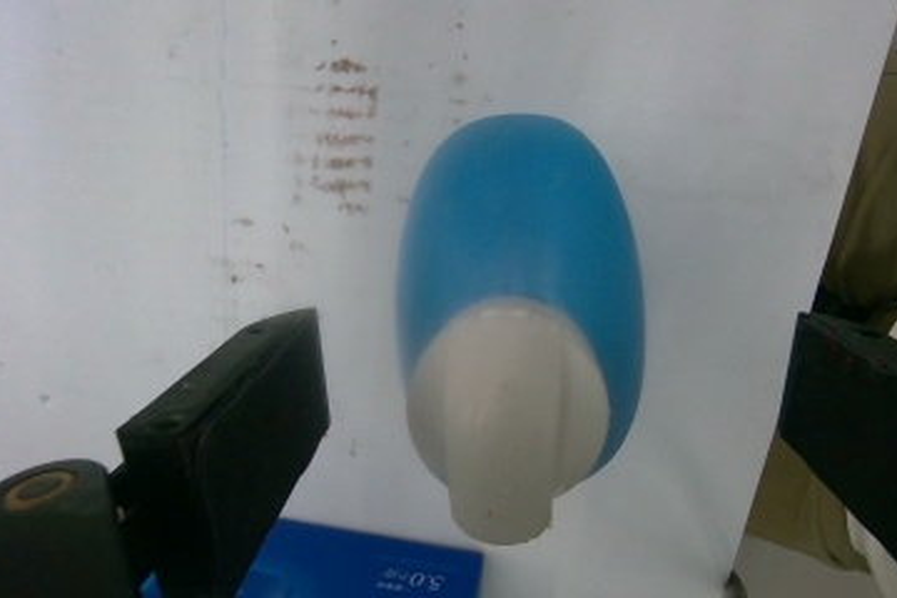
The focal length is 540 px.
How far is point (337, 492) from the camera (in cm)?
31.2
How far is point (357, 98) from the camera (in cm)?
25.6
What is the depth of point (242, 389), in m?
0.072
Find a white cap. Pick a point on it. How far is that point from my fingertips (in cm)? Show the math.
Where the fingertips would meet: pixel (544, 336), depth ≈ 11.4 cm
White cap: pixel (507, 432), depth ≈ 7.3 cm
Ahead = object depth − fingertip depth = 7.3 − 11.4 = -4.1 cm
Right of the fingertips ≈ -0.8 cm
Down from the fingertips ≈ 1.0 cm
Distance = √(ahead² + right² + down²) = √((-4.1)² + (-0.8)² + 1.0²) = 4.3 cm
